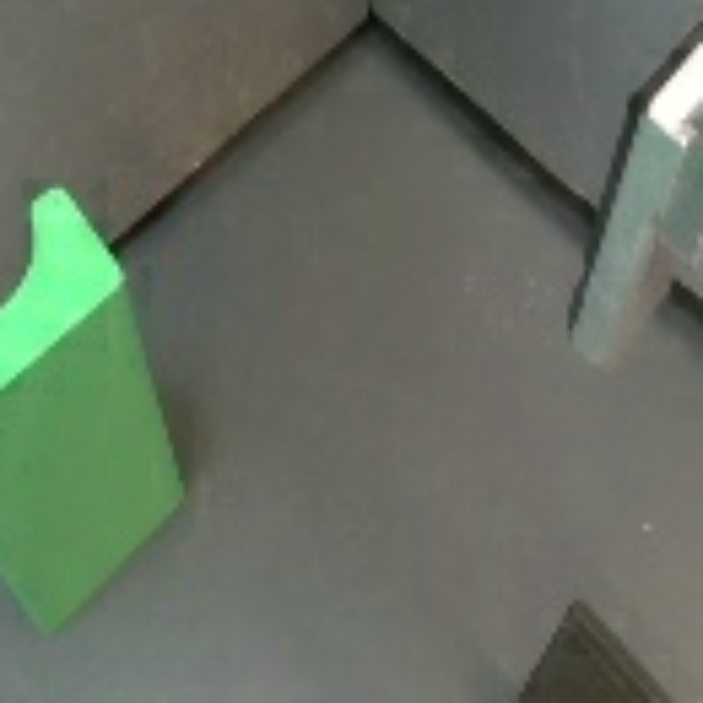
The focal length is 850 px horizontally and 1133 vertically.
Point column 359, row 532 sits 30.2 cm from the camera.
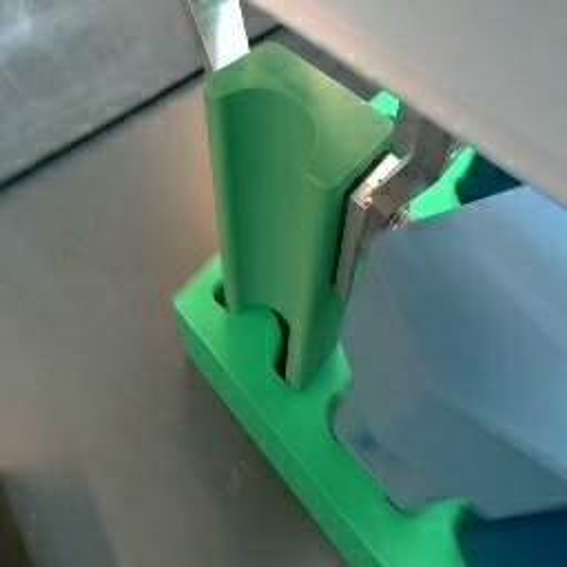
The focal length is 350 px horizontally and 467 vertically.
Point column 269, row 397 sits 17.6 cm from the camera.
